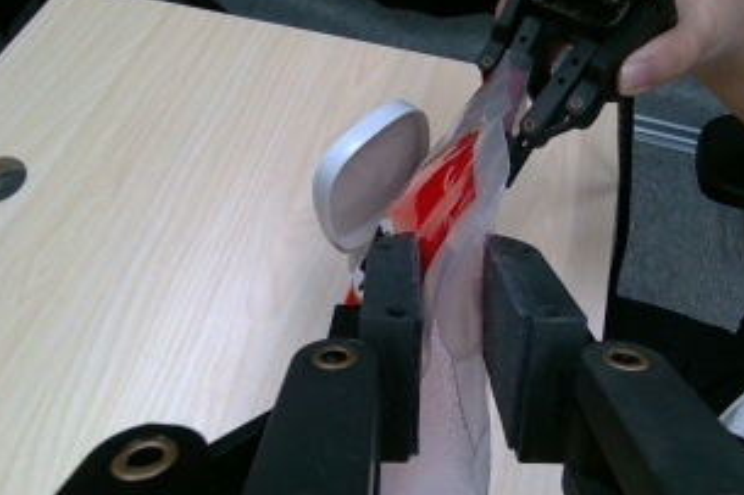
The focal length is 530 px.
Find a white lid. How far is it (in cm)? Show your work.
Location: (369, 164)
Opposite edges: (325, 231), (406, 106)
Apparent size = √((406 − 325)² + (231 − 106)²) = 149 px
Real size ≈ 7.2 cm
Distance = focal length × real size ÷ apparent size = 530 × 7.2 ÷ 149 = 25.6 cm
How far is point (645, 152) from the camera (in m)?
1.248
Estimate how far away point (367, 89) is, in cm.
50.0
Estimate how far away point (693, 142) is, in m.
1.263
